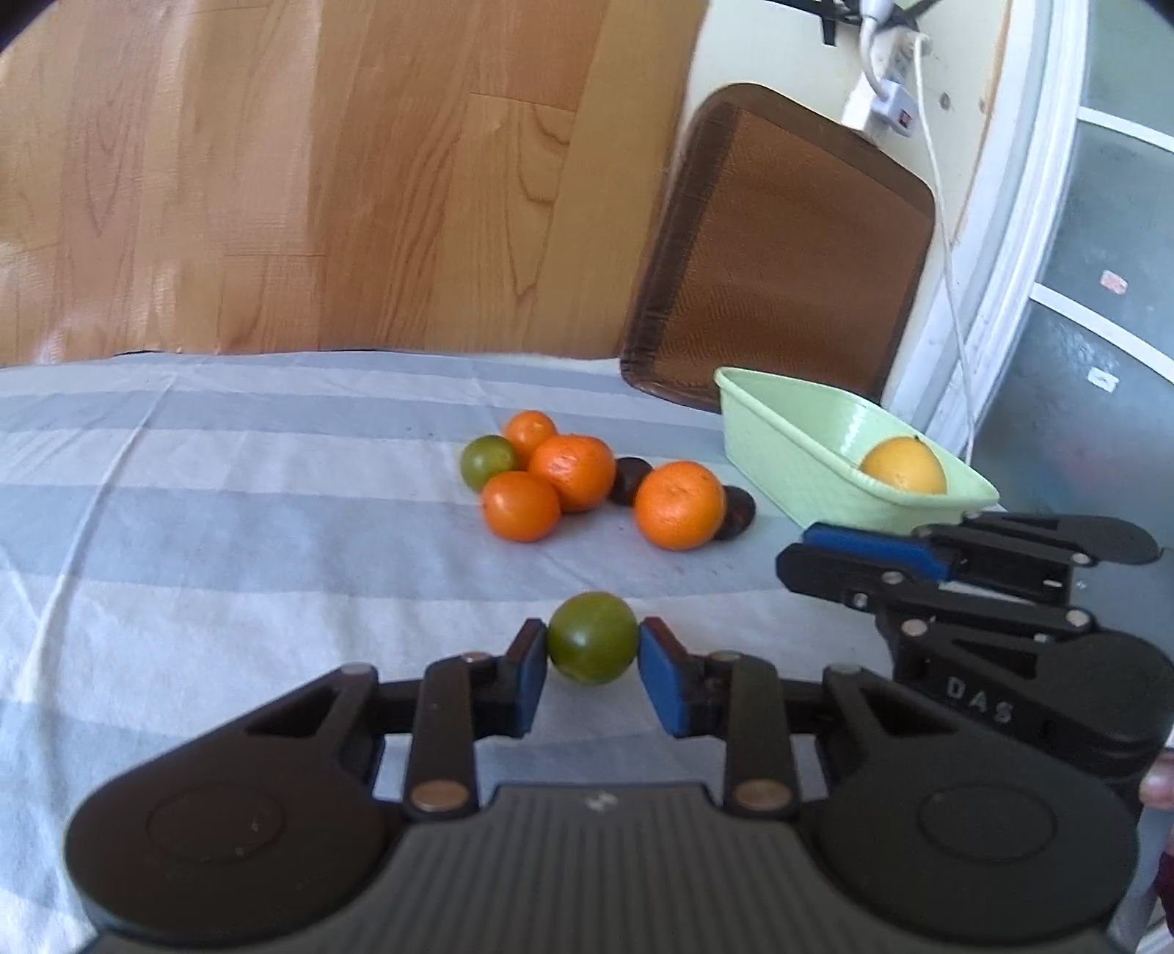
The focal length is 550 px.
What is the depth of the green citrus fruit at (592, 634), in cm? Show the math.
True span: about 2.6 cm
Opposite edges: (592, 591), (592, 685)
Span in pixels = 685 - 591 = 94 px
Depth = focal length * true span / span in pixels = 550 * 2.6 / 94 = 15.2 cm
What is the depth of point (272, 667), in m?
0.140
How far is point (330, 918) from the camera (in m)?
0.037
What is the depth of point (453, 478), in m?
0.257
